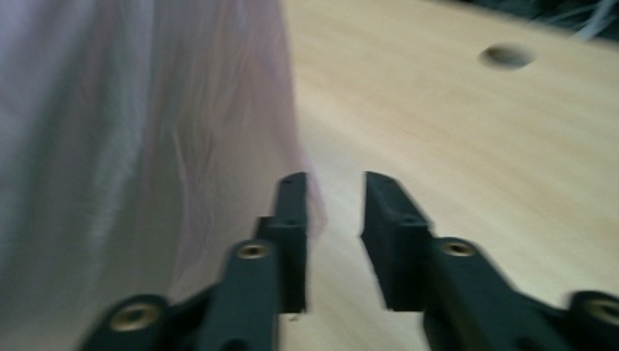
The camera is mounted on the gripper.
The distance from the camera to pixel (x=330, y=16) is 18.0 inches.
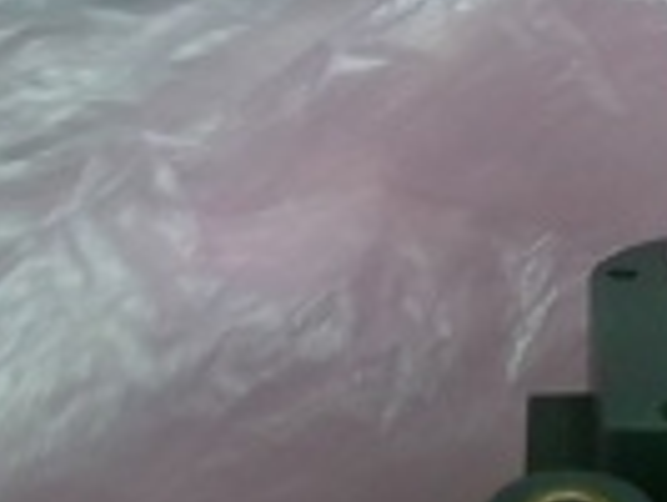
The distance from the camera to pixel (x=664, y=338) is 3.5 inches.
